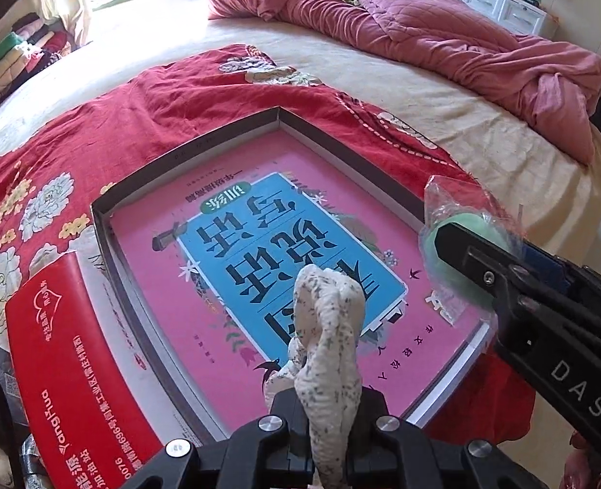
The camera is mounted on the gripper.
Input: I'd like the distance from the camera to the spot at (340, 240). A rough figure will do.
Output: 0.24 m
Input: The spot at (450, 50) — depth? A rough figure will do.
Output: 0.45 m
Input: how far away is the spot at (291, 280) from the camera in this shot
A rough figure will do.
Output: 0.22 m
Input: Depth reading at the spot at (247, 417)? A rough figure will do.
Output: 0.16 m
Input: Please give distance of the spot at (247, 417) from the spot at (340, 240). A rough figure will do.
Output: 0.15 m
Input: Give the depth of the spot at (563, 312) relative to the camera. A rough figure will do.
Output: 0.07 m
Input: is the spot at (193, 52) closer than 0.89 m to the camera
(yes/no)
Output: yes
